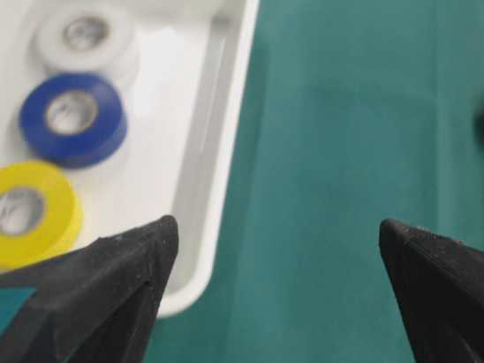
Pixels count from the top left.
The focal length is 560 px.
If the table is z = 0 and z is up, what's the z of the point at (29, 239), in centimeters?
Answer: 2.1
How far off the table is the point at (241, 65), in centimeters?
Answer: 4.2
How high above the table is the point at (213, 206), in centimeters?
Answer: 4.2
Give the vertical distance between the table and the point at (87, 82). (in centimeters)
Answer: 2.3
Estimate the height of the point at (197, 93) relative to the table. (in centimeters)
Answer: 0.0
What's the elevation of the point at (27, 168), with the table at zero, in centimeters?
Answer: 2.2
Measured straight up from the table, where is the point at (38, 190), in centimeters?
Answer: 2.1
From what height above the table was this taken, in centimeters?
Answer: 37.3
